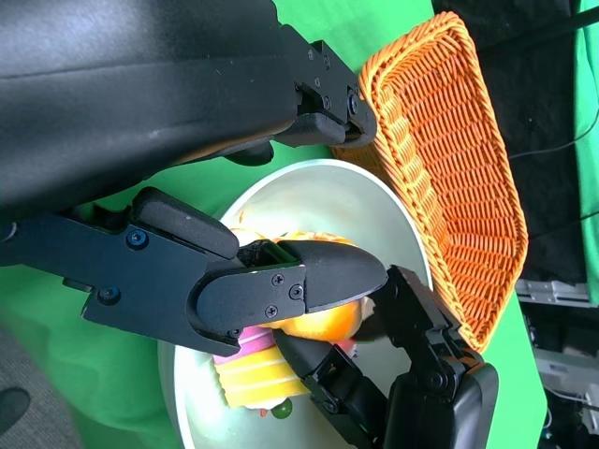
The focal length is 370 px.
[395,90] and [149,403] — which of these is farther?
[395,90]

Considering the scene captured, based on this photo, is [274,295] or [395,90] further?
[395,90]

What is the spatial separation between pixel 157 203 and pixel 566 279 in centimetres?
105.3

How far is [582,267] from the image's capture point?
0.85 meters

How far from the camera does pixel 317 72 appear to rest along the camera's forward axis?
14.4 centimetres

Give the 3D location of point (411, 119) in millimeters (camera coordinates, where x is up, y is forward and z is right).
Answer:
(121, 418, 120)

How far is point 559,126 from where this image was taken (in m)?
0.73

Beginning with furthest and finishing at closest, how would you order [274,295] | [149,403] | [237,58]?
[149,403] > [274,295] > [237,58]

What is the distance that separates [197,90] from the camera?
0.249 feet

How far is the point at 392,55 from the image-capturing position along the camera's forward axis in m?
0.28

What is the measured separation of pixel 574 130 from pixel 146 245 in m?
0.87

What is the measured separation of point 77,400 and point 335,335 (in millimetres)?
151

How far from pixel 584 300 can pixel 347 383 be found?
95.0 cm

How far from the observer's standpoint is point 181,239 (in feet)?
0.34

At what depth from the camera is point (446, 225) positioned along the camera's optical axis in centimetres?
46.2

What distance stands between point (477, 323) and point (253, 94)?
36.2 centimetres

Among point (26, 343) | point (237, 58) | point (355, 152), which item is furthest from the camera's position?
point (355, 152)

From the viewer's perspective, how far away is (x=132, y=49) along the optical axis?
0.07 meters

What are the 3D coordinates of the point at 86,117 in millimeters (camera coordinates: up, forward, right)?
(19, 62, -38)

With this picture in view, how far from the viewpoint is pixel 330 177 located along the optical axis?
0.758ft

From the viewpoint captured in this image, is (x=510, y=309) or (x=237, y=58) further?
(x=510, y=309)

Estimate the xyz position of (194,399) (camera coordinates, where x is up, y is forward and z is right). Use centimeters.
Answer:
(-9.8, 20.5, -6.3)

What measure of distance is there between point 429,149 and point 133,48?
404 millimetres
